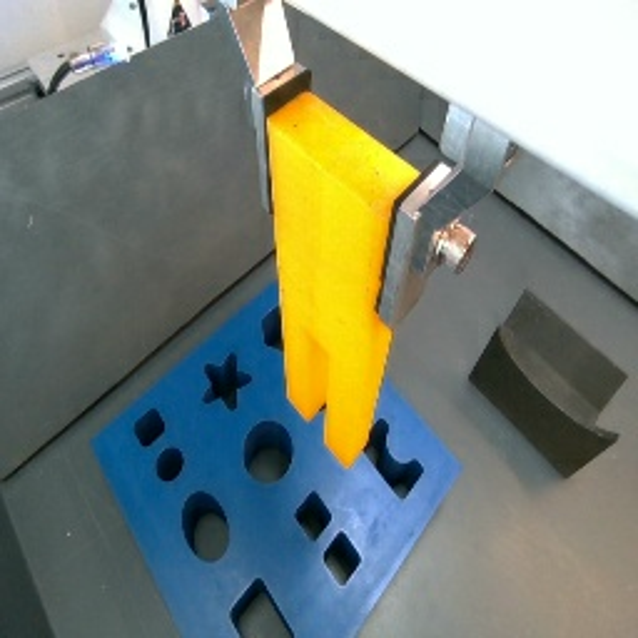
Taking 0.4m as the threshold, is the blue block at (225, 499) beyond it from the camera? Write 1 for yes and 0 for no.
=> 0
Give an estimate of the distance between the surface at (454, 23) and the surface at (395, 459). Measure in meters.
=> 0.299m
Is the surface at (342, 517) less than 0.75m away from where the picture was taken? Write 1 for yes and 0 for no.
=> 1
